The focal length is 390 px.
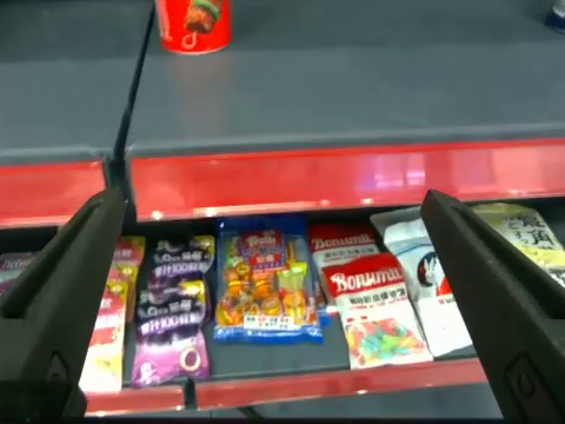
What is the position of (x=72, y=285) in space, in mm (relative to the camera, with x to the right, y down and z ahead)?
(-48, 17, 84)

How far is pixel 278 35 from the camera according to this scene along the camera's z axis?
0.383m

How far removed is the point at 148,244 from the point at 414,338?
0.472 meters

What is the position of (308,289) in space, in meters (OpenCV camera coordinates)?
(0.041, 0.125, 0.629)

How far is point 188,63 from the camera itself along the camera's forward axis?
33.7 cm

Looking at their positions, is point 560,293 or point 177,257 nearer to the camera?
point 560,293

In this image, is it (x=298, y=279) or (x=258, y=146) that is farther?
(x=298, y=279)

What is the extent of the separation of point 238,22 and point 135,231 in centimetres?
44.4

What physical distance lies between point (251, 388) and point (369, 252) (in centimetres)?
30.4

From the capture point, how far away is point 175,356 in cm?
54.9

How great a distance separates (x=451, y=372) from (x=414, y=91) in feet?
1.561

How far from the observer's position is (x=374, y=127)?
271 mm

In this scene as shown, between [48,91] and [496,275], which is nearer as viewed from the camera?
[496,275]

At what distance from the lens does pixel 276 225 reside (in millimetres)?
707

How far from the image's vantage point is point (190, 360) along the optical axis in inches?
21.55

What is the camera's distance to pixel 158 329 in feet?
1.886

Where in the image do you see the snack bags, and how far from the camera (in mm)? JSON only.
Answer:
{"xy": [265, 283], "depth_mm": 626}

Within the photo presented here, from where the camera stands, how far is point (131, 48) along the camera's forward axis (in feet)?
1.159
